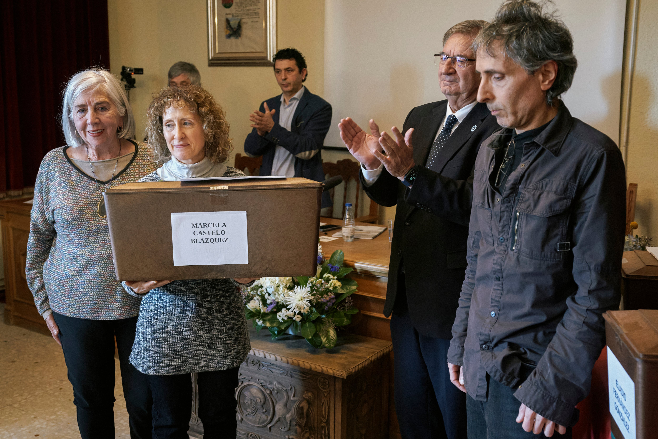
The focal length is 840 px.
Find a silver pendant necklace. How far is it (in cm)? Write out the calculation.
Pixel: (102, 199)
Edges: (101, 217), (119, 139)
Size in pixels = √((119 - 101)² + (217 - 139)²) = 80 px
Real size ≈ 26.8 cm
Distance from the camera = focal length · real size / size in pixels = 840 · 26.8 / 80 = 281.4 cm
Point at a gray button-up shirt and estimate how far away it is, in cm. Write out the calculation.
Pixel: (543, 267)
Edges: (522, 401), (566, 109)
Size in pixels = √((566 - 522)² + (401 - 109)²) = 295 px
Real size ≈ 74.9 cm
Distance from the camera = focal length · real size / size in pixels = 840 · 74.9 / 295 = 213.3 cm
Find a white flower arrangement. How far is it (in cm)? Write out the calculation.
Pixel: (304, 303)
Edges: (245, 313), (355, 289)
Size in pixels = √((355 - 245)² + (313 - 289)²) = 113 px
Real size ≈ 44.4 cm
Distance from the camera = focal length · real size / size in pixels = 840 · 44.4 / 113 = 330.1 cm
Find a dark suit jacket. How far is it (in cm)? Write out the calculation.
Pixel: (433, 217)
Edges: (419, 332), (447, 101)
Size in pixels = √((447 - 419)² + (332 - 101)²) = 233 px
Real size ≈ 73.5 cm
Distance from the camera = focal length · real size / size in pixels = 840 · 73.5 / 233 = 265.0 cm
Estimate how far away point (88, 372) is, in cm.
284.5
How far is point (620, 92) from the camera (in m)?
4.453
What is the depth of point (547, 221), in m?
2.112
